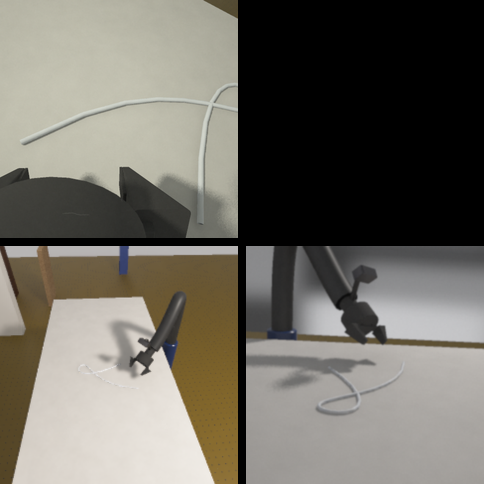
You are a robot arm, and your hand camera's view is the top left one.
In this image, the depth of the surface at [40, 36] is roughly 284mm.
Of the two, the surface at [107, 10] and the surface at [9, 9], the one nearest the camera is the surface at [9, 9].
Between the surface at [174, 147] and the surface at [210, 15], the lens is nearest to the surface at [174, 147].
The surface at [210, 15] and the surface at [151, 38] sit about 188mm from each other.
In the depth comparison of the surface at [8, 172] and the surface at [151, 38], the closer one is the surface at [8, 172].
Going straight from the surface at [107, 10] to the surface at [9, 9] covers 168mm.
